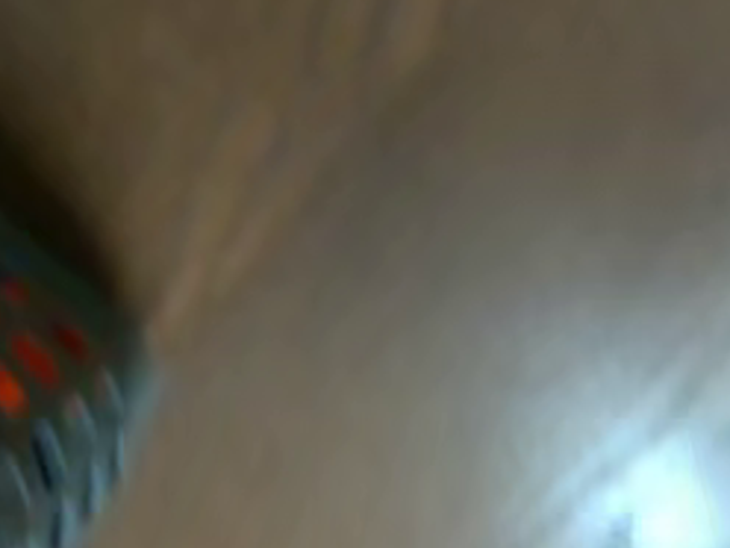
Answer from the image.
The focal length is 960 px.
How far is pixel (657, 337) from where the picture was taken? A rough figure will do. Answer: 36 cm
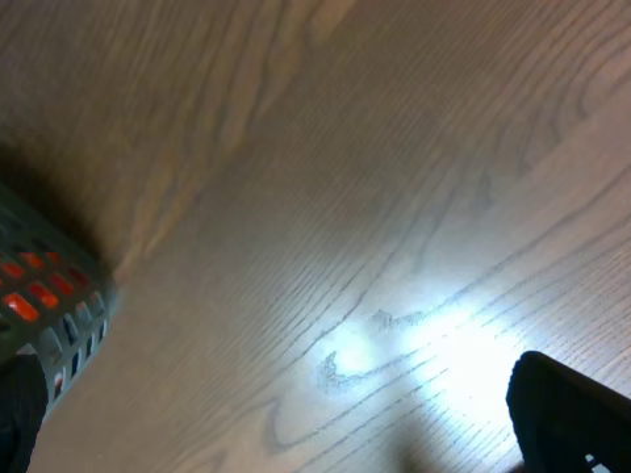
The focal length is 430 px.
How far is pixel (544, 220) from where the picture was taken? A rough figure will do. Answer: 34 cm
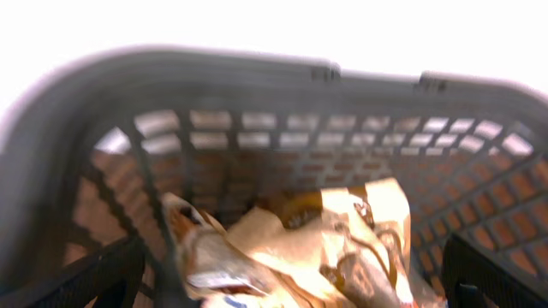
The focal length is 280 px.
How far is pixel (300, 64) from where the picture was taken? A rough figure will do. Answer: 20 cm
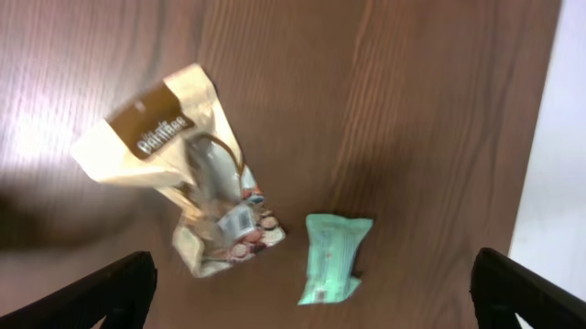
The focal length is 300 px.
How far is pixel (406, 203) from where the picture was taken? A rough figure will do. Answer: 44 cm
